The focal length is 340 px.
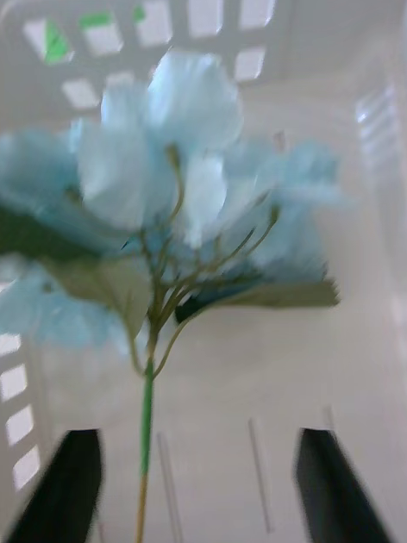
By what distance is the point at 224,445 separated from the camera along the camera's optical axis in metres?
0.218

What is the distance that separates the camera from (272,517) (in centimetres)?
21.6

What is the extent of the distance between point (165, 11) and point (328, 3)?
0.079 metres

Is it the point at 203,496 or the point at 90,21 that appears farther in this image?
the point at 203,496

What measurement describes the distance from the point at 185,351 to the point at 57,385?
0.088 meters

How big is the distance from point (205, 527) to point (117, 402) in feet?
0.323

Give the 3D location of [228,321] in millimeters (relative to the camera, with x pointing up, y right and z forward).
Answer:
(-33, 16, 220)

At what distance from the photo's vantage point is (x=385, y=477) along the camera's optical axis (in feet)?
0.705

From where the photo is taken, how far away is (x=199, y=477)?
0.714 feet

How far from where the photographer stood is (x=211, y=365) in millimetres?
219

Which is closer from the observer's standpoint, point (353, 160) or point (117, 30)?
point (117, 30)

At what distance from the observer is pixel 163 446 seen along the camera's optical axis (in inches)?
8.61

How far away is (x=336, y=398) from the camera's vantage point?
0.217 metres

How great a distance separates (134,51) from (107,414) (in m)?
0.213

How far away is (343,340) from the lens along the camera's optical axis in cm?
21.8

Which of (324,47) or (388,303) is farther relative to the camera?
(388,303)

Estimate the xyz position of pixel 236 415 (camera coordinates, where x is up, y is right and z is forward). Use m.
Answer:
(-0.094, 0.021, 0.218)

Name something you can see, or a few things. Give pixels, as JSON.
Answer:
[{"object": "blue flower", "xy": [176, 159]}]
